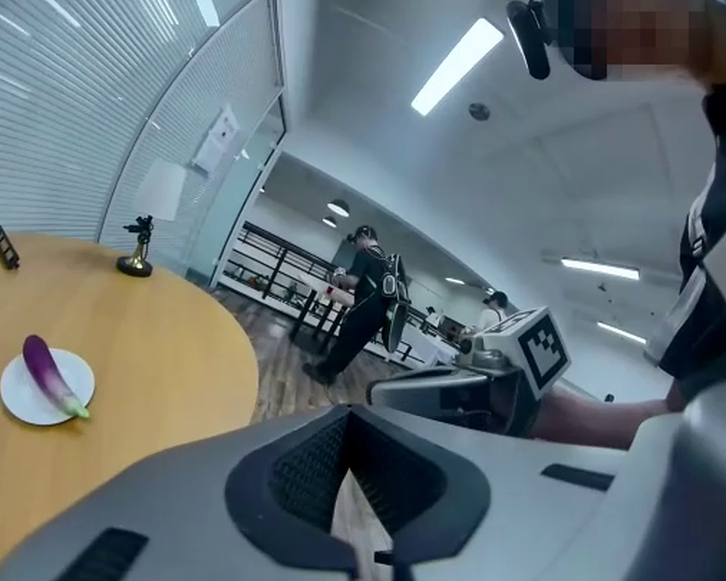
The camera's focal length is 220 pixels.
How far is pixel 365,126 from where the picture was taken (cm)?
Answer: 273.2
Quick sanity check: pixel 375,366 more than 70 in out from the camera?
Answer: yes
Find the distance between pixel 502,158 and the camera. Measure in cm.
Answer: 250.4
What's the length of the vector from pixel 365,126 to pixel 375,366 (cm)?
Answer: 351.3
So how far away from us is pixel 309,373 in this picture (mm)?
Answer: 1987
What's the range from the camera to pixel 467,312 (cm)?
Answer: 457.7
